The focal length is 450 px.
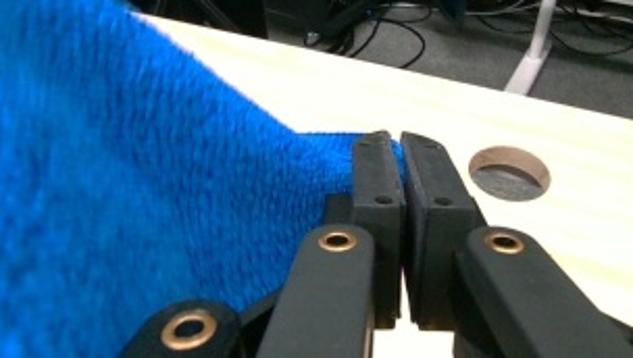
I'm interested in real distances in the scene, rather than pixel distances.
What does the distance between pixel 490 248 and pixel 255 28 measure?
1492 millimetres

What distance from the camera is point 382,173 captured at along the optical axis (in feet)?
0.300

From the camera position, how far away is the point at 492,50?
5.090ft

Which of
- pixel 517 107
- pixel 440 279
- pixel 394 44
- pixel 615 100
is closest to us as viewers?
pixel 440 279

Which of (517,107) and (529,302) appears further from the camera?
(517,107)

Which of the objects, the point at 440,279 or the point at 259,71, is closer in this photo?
the point at 440,279

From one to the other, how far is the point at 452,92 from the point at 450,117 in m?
0.030

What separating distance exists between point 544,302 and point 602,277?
20.1cm

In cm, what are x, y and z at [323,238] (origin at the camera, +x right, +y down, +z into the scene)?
(0.1, 0.9, 7.2)

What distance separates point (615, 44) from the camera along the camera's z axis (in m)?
1.502

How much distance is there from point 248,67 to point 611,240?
0.298m

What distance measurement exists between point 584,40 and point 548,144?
62.06 inches

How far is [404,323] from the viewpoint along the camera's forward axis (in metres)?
0.214

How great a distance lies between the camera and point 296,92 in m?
0.357

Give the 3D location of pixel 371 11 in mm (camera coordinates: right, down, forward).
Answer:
(229, -694, 1824)

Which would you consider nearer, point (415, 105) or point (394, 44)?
point (415, 105)

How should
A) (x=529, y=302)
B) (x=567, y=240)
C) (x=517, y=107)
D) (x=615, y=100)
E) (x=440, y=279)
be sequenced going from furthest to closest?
1. (x=615, y=100)
2. (x=517, y=107)
3. (x=567, y=240)
4. (x=440, y=279)
5. (x=529, y=302)

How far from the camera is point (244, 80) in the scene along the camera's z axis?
37.8cm

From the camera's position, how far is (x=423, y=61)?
1537mm

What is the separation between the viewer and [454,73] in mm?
1466

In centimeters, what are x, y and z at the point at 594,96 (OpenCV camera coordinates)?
(86.6, -25.5, 132.1)

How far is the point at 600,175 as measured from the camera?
26.3 centimetres

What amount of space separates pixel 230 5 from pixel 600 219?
4.561ft
